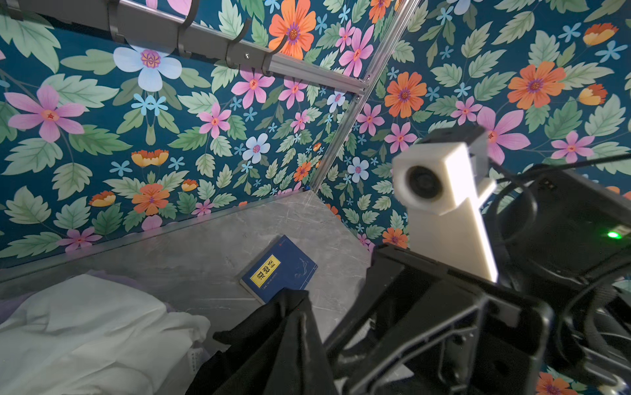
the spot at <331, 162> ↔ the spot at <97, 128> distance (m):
0.676
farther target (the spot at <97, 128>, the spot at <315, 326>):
spot at <97, 128>
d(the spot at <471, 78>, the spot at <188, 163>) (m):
0.709
